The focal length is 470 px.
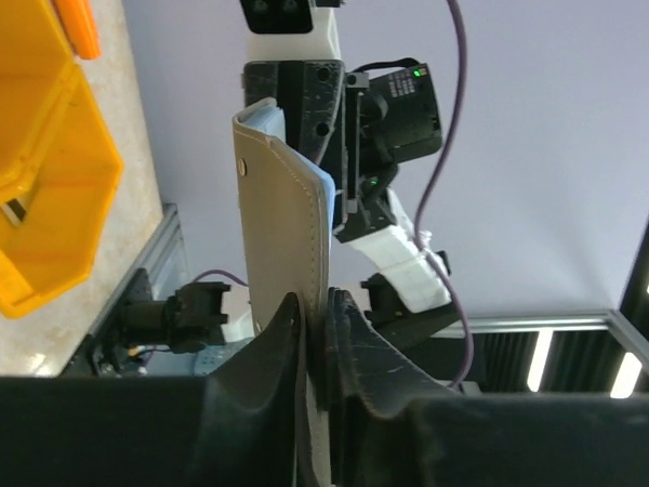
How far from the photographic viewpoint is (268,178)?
0.150 meters

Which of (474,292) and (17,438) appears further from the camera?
(474,292)

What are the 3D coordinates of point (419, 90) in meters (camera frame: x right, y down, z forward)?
(0.070, -0.113, 0.344)

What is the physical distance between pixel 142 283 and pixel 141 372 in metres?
0.132

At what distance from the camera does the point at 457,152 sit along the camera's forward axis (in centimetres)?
85.0

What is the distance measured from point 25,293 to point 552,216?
0.883 metres

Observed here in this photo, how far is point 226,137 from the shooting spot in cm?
83.3

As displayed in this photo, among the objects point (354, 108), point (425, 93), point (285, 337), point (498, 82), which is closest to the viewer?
point (285, 337)

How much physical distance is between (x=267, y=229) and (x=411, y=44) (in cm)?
69.8

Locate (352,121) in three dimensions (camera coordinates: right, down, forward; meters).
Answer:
(0.018, -0.078, 0.300)

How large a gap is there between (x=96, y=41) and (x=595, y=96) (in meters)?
0.779

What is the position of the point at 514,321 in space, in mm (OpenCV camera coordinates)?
(415, 171, 1023)

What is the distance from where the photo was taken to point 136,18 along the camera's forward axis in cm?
73.2

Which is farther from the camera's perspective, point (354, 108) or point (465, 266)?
point (465, 266)

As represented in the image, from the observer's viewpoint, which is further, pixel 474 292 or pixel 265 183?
pixel 474 292

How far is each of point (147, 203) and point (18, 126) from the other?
448mm

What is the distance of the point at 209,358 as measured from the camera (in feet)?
3.057

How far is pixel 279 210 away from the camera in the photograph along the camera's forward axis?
0.476 ft

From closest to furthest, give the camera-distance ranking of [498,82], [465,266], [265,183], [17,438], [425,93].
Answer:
[17,438] → [265,183] → [425,93] → [498,82] → [465,266]

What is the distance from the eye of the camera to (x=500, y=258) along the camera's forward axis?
96.3 centimetres

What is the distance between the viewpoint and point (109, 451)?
0.101 ft

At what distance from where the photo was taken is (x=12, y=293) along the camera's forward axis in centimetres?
36.1

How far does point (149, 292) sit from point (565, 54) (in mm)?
780
